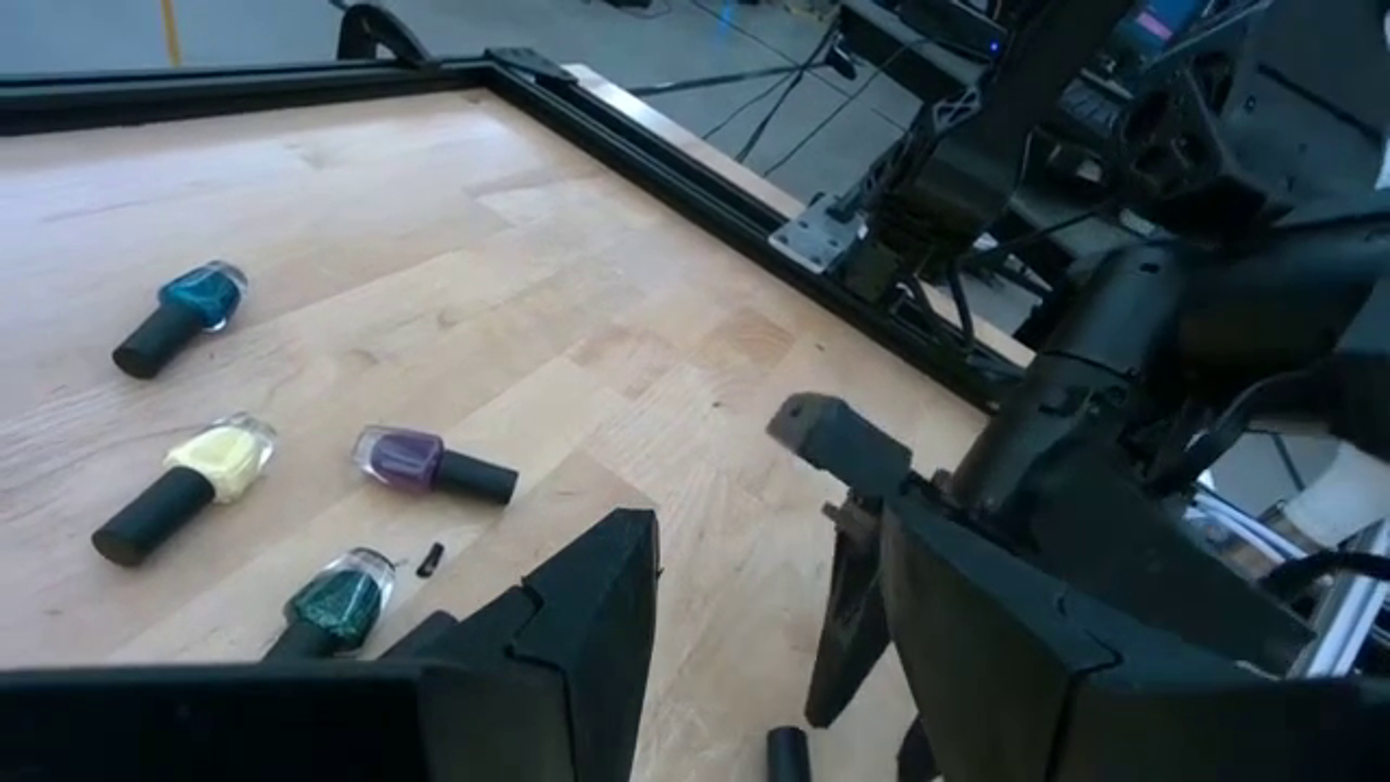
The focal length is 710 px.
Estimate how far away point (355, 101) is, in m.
0.489
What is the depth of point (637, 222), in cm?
53.1
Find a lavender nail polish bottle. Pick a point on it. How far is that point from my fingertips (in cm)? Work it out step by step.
Where the fingertips would meet: at (766, 521), depth ≈ 11.0 cm
Lavender nail polish bottle: at (402, 457), depth ≈ 27.2 cm
Forward = object depth - fingertip depth = 27.2 - 11.0 = 16.2 cm
Right of the fingertips ≈ -12.5 cm
Down from the fingertips ≈ 0.4 cm
Distance = sqrt(forward^2 + right^2 + down^2) = sqrt(16.2^2 + (-12.5)^2 + 0.4^2) = 20.5 cm
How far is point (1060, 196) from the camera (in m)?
0.889
